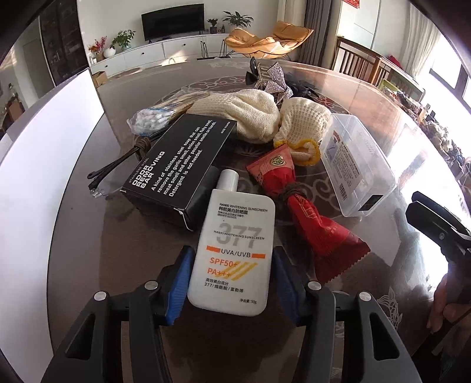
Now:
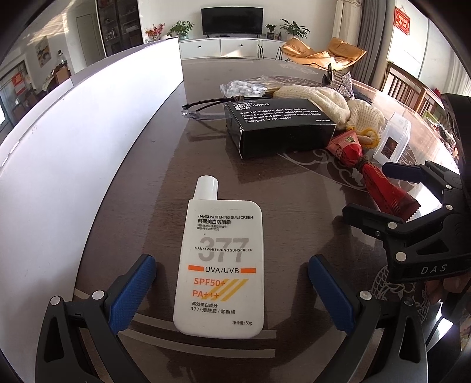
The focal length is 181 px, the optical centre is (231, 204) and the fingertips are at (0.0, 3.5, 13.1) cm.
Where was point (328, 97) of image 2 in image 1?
[248, 103]
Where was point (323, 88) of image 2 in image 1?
[244, 91]
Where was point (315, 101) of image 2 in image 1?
[231, 114]
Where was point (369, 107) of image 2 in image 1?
[309, 105]
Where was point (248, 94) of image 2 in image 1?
[152, 125]
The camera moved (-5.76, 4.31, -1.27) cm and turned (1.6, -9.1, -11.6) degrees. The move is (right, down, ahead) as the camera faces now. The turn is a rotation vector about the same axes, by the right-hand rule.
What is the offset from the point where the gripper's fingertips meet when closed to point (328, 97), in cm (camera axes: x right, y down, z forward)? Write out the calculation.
Same point in image 1: (248, 103)
Lens distortion: too large to triangulate
Depth ≈ 17.8 cm
Right of the camera ≈ 12.4 cm
Down from the camera ≈ -13.6 cm
From the fingertips = (right, down, depth) − fingertips = (12.4, -13.6, 17.8) − (0.0, 3.5, 13.1) = (12.4, -17.1, 4.7) cm
Between the fingers? no
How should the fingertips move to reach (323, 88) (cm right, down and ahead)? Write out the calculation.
Same point in image 1: (244, 91)
Lens distortion: too large to triangulate
Depth ≈ 18.2 cm
Right of the camera ≈ 12.3 cm
Down from the camera ≈ -15.4 cm
From the fingertips = (right, down, depth) − fingertips = (12.3, -15.4, 18.2) − (0.0, 3.5, 13.1) = (12.3, -18.9, 5.1) cm
Between the fingers? no
